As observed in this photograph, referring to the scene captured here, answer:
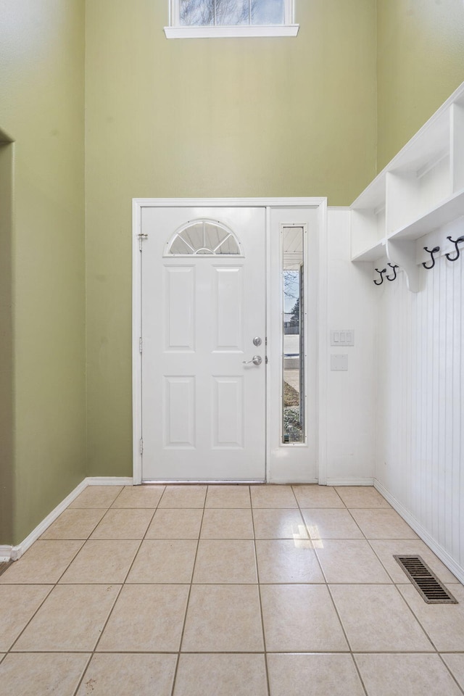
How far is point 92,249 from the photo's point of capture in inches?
112

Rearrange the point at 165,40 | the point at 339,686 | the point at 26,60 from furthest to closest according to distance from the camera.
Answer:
1. the point at 165,40
2. the point at 26,60
3. the point at 339,686

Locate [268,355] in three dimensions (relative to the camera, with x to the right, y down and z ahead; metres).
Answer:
(0.27, 0.06, 2.85)

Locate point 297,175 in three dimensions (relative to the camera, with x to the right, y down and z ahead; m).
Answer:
(0.48, -1.26, 2.81)

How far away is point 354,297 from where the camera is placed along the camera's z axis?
2826 millimetres

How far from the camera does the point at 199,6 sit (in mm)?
2852

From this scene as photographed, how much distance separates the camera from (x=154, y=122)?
9.21ft

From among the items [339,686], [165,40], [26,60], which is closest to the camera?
[339,686]

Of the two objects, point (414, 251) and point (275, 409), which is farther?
point (275, 409)

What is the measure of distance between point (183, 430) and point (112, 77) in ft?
8.64

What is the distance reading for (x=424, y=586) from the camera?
5.58 ft

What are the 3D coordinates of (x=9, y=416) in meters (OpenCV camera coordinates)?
(-1.12, 0.34, 1.94)

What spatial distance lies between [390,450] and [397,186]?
64.4 inches

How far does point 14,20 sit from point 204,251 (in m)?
1.57

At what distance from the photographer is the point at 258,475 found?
113 inches

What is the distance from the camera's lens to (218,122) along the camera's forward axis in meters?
2.81

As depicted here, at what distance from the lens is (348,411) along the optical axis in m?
2.83

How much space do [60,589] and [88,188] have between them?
99.3 inches

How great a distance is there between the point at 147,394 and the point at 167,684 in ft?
6.03

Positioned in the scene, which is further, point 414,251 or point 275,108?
point 275,108

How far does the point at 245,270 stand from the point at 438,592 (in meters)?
2.15

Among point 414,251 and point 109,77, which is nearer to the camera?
point 414,251

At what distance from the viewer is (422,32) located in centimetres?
214
